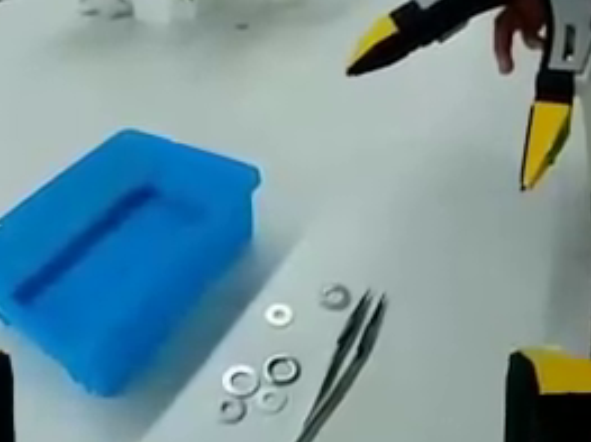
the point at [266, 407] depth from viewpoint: 234 millimetres
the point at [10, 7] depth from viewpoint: 822 millimetres
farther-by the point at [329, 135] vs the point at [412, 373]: 181 millimetres
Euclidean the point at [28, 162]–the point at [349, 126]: 306 millimetres
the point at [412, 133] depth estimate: 432 millimetres
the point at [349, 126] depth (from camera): 440 millimetres
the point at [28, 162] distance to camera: 392 millimetres
